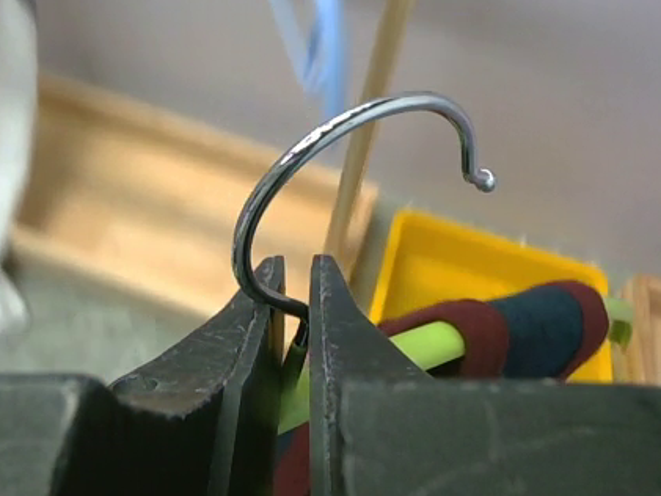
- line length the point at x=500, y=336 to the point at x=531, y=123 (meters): 0.54
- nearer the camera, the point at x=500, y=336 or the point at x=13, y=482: point at x=13, y=482
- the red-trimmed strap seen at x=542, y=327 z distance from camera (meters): 0.20
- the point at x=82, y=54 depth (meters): 0.78
